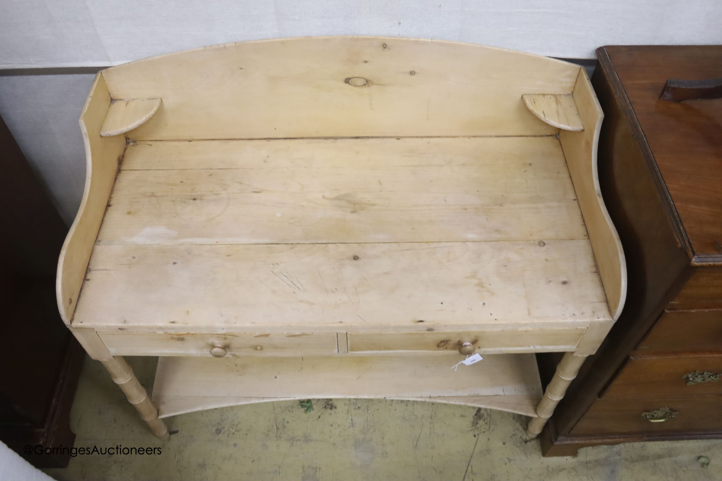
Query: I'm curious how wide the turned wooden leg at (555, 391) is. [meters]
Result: 0.04
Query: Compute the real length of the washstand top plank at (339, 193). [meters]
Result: 1.07
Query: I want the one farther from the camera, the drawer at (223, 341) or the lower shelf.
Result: lower shelf
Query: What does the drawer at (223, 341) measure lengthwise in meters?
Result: 0.45
